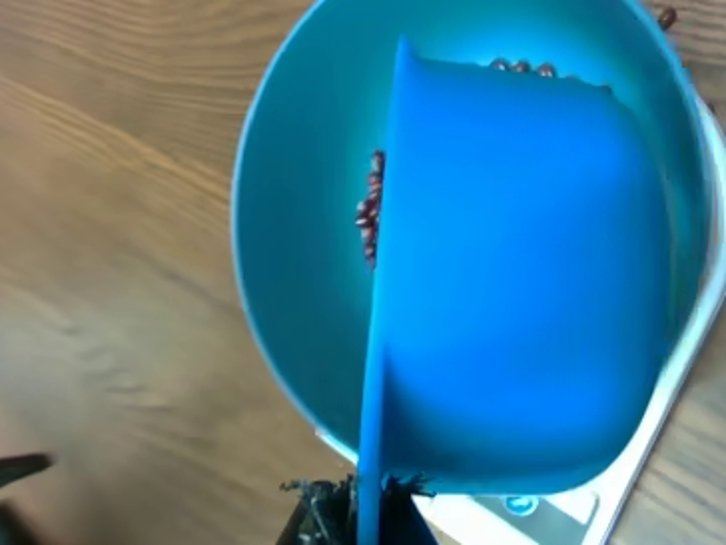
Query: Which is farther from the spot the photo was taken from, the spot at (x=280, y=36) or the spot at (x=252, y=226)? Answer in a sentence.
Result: Of the spot at (x=280, y=36) and the spot at (x=252, y=226), the more distant from the viewpoint is the spot at (x=280, y=36).
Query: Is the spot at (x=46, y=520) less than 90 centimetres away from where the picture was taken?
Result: Yes
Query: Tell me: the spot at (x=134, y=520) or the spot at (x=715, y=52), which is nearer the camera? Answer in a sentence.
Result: Depth-wise, of the spot at (x=134, y=520) and the spot at (x=715, y=52), the nearer is the spot at (x=715, y=52).
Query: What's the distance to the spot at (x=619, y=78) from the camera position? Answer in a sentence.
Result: The z-distance from the camera to the spot at (x=619, y=78) is 20.5 centimetres.
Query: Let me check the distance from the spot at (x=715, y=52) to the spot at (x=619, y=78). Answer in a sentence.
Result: A string stretched from the spot at (x=715, y=52) to the spot at (x=619, y=78) would measure 6.3 centimetres.
